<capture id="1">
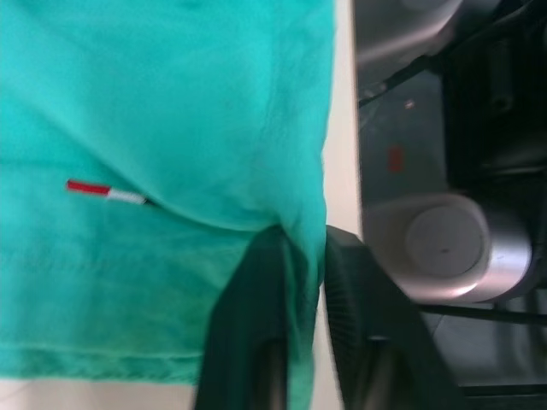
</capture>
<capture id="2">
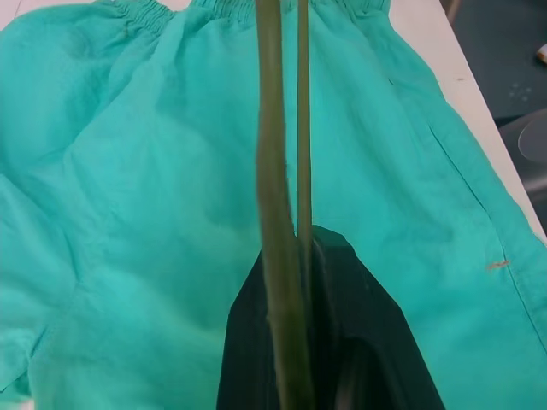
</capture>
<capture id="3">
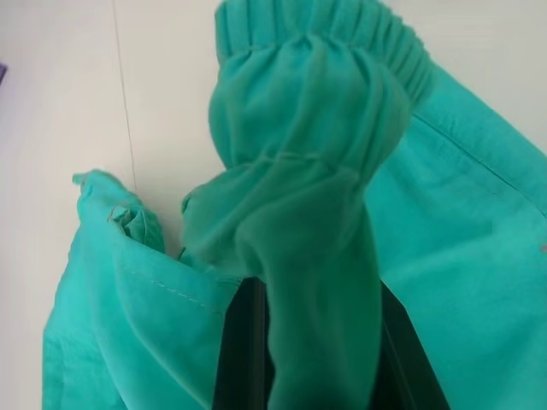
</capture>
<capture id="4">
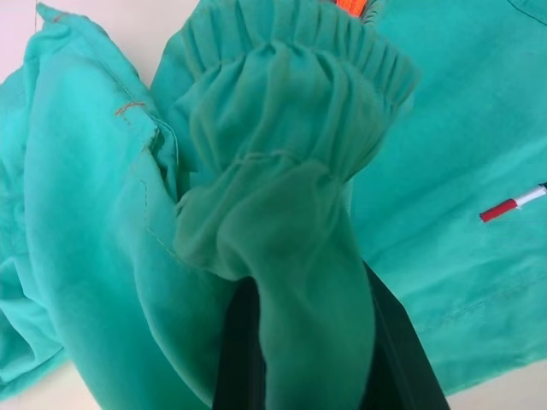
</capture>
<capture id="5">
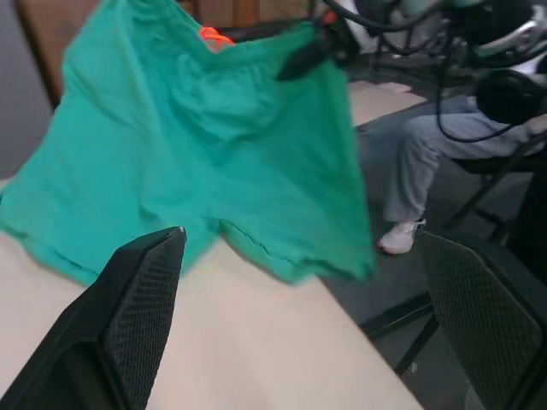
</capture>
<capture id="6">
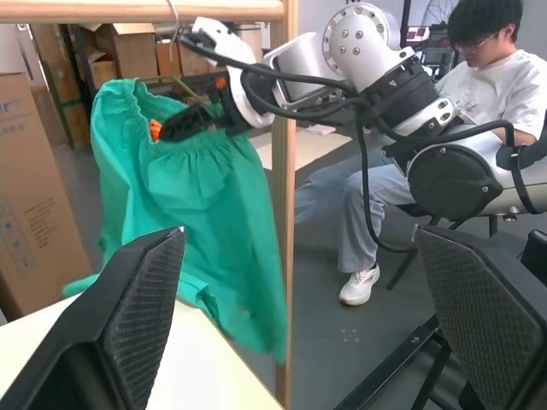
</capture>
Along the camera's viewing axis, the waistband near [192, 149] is three hundred ninety-five millimetres out.
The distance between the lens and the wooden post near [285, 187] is four hundred seventy-five millimetres.
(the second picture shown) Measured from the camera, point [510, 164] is one hundred ninety-five millimetres away.
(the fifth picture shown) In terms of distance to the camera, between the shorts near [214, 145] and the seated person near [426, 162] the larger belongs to the seated person.
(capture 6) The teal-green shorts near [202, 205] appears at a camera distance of four hundred seventeen millimetres.
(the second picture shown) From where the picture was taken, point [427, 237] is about one hundred sixty-eight millimetres away.
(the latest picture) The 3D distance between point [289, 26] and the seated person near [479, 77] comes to nine hundred ninety-one millimetres.
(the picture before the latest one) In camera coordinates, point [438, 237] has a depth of eighty-six millimetres.
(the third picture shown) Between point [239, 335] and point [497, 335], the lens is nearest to point [239, 335].
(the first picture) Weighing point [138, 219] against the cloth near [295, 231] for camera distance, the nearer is the cloth near [295, 231].
